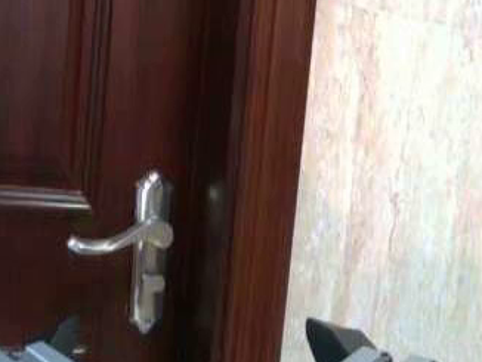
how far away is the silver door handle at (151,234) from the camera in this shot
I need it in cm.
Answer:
53.4
